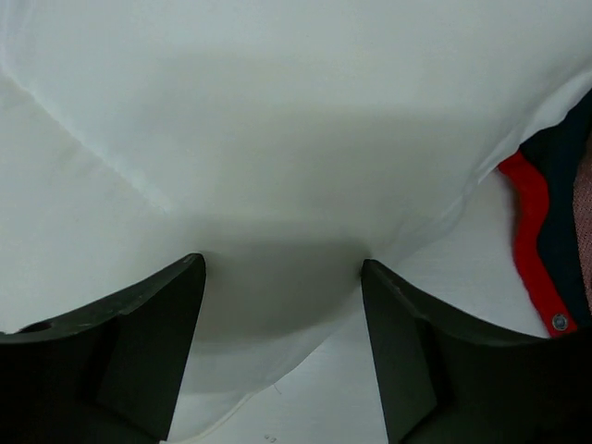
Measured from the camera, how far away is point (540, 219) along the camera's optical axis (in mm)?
227

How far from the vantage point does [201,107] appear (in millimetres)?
155

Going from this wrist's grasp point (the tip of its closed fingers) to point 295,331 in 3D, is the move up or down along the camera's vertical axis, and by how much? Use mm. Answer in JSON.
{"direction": "down", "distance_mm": 29}

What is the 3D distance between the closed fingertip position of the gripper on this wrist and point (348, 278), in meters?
0.028

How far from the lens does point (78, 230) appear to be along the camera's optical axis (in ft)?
0.795

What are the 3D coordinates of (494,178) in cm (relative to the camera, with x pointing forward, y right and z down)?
(23.5, 12.9, -3.0)

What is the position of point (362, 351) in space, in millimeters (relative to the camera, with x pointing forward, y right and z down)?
(250, 46, 87)

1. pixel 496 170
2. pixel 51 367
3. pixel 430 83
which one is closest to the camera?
pixel 51 367

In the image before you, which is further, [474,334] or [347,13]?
[347,13]

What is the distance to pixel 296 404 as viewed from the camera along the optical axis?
256mm

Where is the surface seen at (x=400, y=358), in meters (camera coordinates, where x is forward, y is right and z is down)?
(0.092, 0.027, 0.034)

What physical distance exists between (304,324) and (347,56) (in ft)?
0.358

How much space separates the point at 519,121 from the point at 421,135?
0.047 m

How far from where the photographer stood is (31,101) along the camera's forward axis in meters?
0.231

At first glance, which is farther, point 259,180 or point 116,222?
point 116,222

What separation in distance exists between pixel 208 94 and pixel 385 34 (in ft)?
0.244

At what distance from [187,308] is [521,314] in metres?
0.228

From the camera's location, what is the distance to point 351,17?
13.6 centimetres

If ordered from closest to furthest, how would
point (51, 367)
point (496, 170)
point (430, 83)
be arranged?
point (51, 367) < point (430, 83) < point (496, 170)

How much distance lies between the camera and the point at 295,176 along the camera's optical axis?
0.472ft

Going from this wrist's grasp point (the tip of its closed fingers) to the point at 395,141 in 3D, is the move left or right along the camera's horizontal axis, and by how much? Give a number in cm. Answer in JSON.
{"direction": "right", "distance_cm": 4.4}

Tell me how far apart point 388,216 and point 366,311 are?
0.125 ft

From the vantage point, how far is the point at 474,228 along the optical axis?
0.785 ft

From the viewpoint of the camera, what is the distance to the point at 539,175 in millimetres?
219

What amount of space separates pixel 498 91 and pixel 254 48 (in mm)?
96

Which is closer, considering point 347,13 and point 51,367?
point 51,367

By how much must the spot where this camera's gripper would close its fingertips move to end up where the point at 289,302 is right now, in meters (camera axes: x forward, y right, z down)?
(0.003, 0.003, 0.016)
